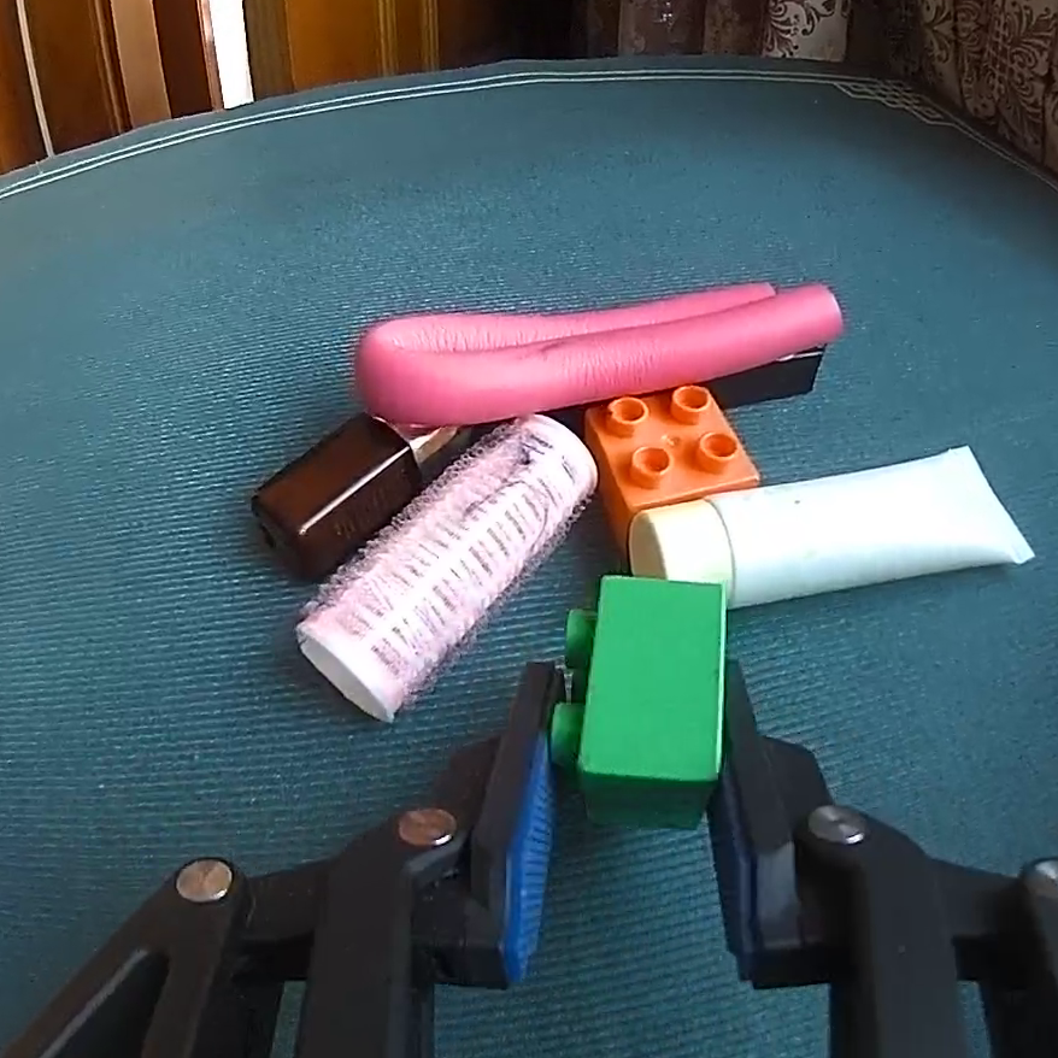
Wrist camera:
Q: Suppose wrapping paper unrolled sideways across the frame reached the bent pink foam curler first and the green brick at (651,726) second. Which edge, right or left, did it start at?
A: left
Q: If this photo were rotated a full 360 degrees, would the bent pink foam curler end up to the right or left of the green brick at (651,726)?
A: left
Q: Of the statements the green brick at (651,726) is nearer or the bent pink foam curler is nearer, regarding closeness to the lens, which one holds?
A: the green brick is nearer
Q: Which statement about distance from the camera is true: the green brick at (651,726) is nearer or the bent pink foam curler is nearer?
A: the green brick is nearer
